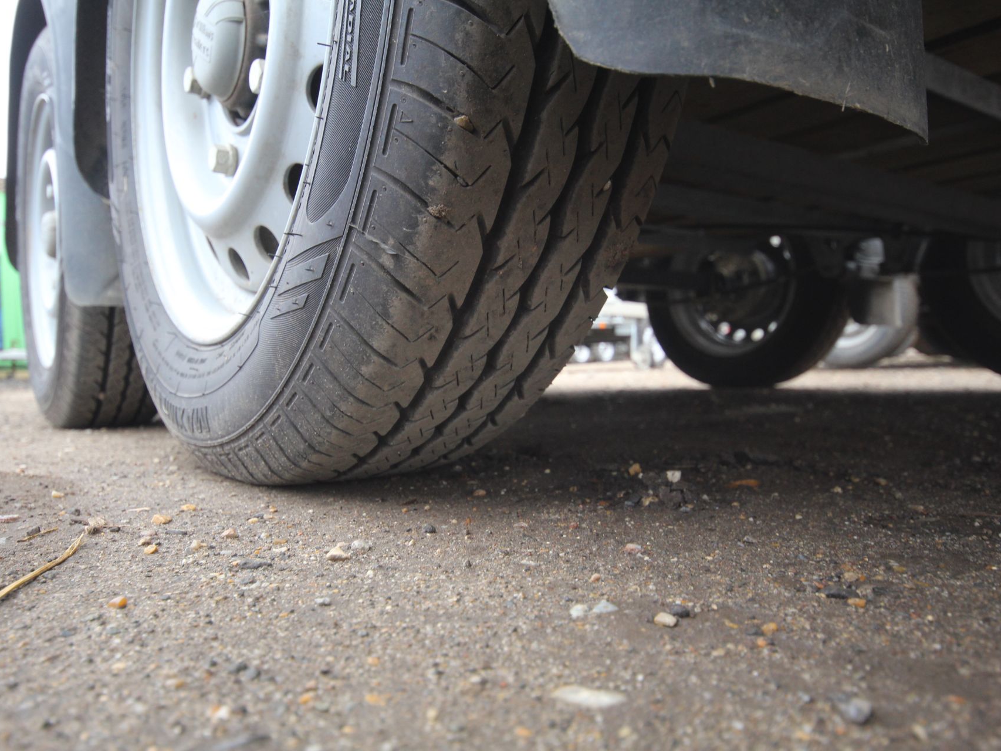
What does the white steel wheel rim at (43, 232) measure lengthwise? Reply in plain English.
350 mm or so.
